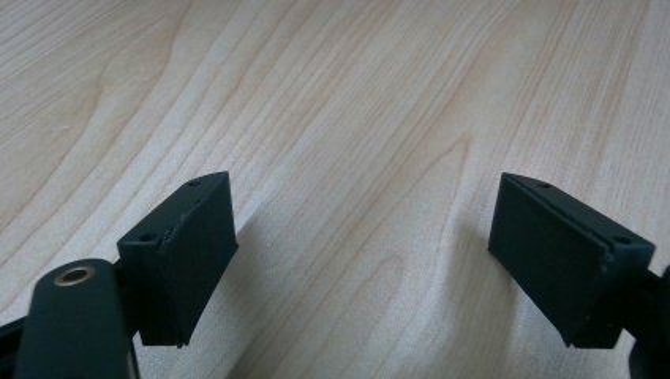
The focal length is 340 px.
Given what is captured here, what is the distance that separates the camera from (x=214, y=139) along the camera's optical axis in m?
0.120

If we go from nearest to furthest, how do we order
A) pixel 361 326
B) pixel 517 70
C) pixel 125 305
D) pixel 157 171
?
pixel 125 305 < pixel 361 326 < pixel 157 171 < pixel 517 70

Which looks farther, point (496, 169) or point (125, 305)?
point (496, 169)

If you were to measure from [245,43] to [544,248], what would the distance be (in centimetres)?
12.9

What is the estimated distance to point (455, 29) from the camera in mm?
146

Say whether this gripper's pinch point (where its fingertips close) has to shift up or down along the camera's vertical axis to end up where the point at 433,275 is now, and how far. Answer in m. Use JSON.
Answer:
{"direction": "down", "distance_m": 0.023}

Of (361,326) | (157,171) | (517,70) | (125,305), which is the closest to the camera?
(125,305)

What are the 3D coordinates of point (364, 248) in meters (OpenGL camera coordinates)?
(0.009, -0.018, -0.103)

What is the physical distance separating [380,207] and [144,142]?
3.34 inches

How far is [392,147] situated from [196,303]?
0.258 feet

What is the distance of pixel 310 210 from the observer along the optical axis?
10.9cm

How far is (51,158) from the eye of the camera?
0.117m

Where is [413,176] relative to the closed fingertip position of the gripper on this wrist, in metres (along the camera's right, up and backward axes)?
(0.016, 0.007, -0.003)

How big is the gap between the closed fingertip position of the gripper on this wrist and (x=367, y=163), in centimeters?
1.2

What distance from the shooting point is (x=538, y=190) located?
7.7cm

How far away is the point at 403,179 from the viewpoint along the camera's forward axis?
0.114m

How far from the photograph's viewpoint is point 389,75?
5.26 inches

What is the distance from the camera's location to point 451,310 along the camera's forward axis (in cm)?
9.6

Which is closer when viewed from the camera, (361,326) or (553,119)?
(361,326)

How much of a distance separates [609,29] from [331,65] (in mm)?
123

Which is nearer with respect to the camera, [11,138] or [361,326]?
[361,326]

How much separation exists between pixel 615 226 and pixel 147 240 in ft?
0.283

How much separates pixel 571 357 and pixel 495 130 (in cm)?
7.4

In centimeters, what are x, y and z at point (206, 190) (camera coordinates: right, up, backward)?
(-2.9, 0.0, -7.8)

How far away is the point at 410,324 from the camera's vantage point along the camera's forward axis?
94 millimetres

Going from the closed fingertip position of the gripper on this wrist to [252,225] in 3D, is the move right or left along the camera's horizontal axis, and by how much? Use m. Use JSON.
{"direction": "left", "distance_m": 0.036}

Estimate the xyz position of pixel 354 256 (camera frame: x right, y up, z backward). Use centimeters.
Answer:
(0.6, -2.0, -10.2)
